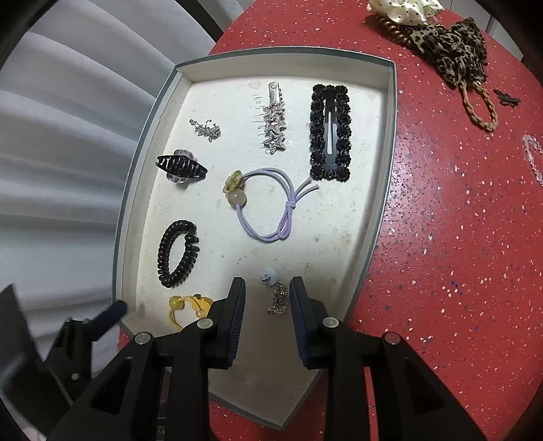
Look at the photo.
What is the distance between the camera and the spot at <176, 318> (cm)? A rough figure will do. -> About 18 centimetres.
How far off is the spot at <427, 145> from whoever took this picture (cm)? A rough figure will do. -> About 11 centimetres.
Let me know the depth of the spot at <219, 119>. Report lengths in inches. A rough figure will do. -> About 6 inches.
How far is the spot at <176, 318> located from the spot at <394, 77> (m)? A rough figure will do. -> About 0.27 metres.
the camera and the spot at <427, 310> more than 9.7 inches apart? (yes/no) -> No.
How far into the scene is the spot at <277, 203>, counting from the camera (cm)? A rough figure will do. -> About 14 centimetres.
